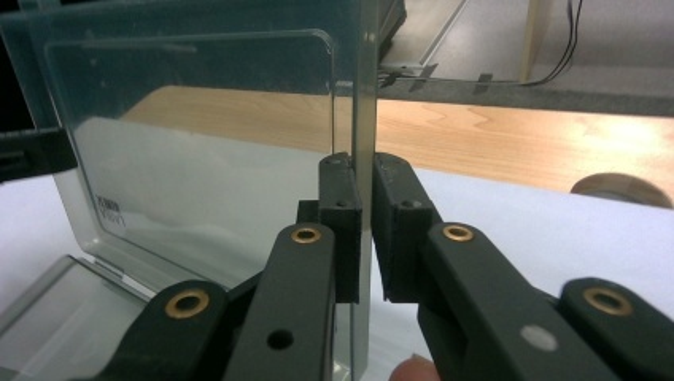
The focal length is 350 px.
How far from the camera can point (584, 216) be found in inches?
7.23

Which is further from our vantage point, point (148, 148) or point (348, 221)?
point (148, 148)

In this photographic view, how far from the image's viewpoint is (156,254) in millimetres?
203

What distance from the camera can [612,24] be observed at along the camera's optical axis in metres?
1.450

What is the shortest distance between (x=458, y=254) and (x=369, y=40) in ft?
0.198

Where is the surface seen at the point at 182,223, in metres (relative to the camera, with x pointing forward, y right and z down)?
(0.186, -0.083, 0.018)

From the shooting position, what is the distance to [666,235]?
0.546ft

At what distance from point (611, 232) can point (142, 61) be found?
245mm

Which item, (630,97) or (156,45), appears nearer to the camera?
(156,45)

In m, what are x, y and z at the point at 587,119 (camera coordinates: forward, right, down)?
(0.255, 0.186, -0.052)

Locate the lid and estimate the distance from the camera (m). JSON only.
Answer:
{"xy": [197, 134], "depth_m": 0.161}

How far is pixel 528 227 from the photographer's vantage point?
7.40 inches

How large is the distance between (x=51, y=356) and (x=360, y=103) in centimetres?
20.8

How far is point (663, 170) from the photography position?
0.211 metres

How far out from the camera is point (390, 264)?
0.082 metres

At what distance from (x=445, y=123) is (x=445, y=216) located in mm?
117

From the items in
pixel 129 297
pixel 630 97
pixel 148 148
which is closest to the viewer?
pixel 148 148

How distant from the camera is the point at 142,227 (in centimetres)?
20.1
